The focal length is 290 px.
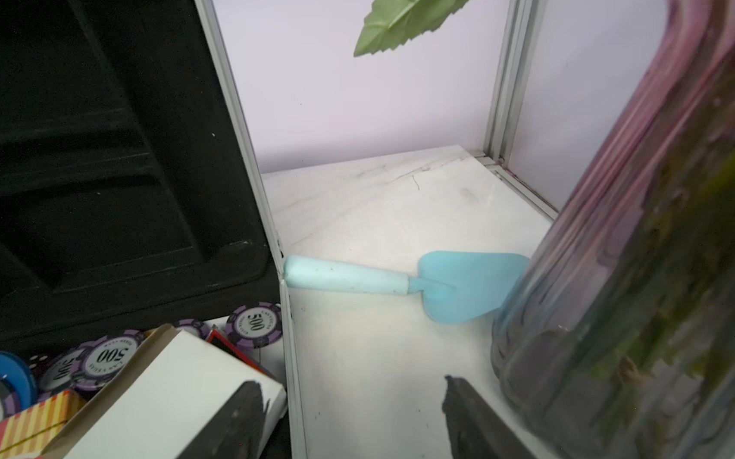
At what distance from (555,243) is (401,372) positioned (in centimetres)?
12.1

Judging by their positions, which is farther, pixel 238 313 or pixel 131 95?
pixel 238 313

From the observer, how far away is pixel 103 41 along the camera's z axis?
0.428ft

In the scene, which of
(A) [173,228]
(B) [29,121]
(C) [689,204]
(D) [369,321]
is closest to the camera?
(C) [689,204]

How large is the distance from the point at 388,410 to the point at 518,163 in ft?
1.249

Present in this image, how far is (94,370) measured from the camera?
0.557ft

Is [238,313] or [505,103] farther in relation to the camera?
[505,103]

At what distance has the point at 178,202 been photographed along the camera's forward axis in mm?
180

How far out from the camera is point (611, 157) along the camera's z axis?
11.4cm

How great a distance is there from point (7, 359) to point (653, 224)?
0.327m

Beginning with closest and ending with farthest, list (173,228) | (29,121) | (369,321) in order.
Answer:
1. (29,121)
2. (173,228)
3. (369,321)

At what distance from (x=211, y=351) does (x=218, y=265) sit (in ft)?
0.225

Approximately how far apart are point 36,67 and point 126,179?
6.1cm

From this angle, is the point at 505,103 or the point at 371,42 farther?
the point at 505,103

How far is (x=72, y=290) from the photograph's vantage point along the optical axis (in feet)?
0.625

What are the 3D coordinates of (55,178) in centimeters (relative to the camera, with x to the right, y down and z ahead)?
(-18.1, -2.8, 15.8)

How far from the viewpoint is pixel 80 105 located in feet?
0.474

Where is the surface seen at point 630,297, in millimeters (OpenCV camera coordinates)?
(100, 24, 117)

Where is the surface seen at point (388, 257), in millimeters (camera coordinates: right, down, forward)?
(19, 26, 287)

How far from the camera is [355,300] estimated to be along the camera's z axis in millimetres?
246

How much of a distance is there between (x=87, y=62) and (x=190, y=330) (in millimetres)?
160

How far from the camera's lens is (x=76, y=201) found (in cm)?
17.1

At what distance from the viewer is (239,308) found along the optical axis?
212 mm
